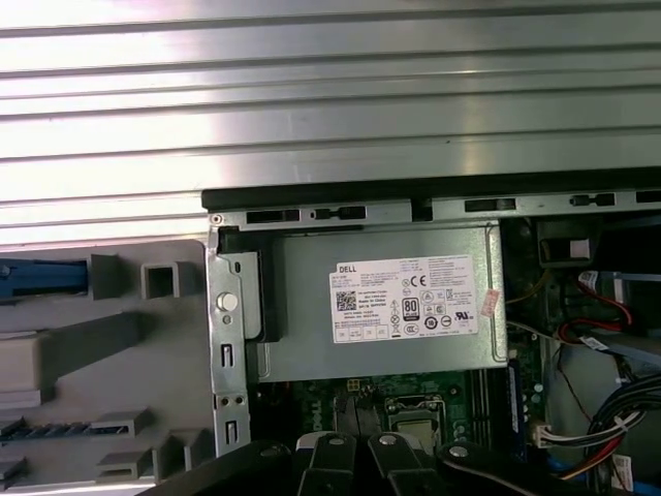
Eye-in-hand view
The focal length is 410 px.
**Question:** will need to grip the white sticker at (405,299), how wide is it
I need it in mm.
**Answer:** 42

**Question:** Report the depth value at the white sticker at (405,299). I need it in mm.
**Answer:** 218

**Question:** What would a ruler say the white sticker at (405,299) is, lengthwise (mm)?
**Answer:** 77

